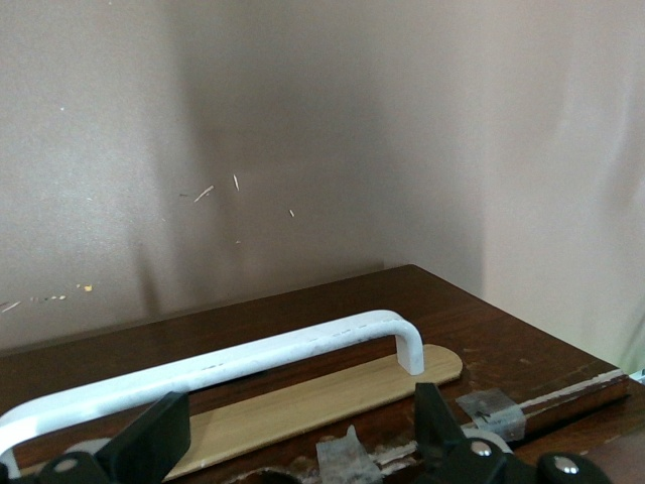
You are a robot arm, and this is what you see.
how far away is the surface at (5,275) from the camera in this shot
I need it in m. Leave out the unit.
0.250
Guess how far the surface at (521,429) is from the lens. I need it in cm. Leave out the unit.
15.7
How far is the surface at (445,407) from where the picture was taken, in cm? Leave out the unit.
12.8
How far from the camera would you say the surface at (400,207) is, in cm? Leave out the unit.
32.8
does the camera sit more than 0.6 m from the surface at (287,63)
no
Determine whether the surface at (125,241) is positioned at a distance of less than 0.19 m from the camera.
no
